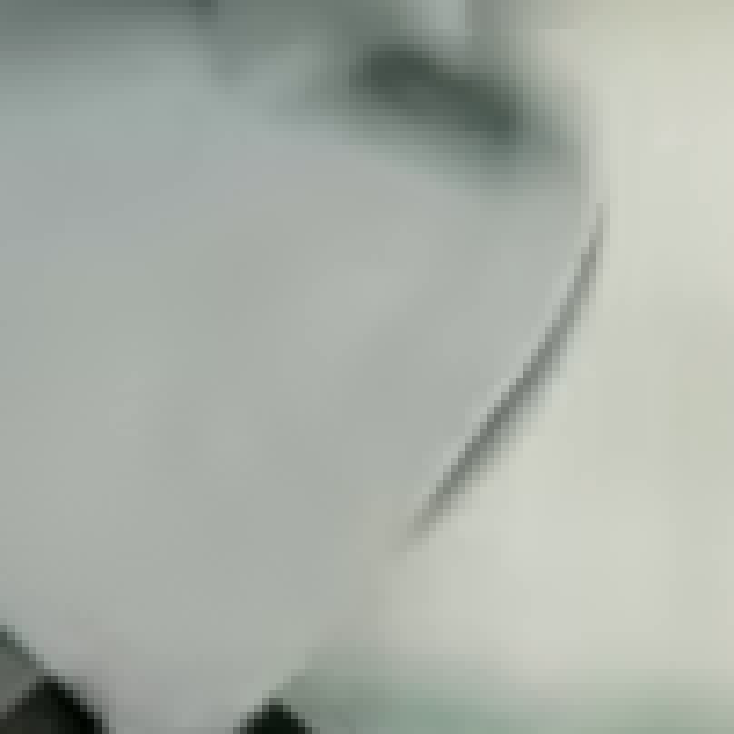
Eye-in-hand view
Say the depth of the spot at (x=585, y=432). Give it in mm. 398 mm
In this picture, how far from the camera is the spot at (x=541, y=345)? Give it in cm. 39.8 cm
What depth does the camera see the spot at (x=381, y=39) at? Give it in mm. 391 mm
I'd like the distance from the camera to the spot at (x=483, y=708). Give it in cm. 40.1 cm
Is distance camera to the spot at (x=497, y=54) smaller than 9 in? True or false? False
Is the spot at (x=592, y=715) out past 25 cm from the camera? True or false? True
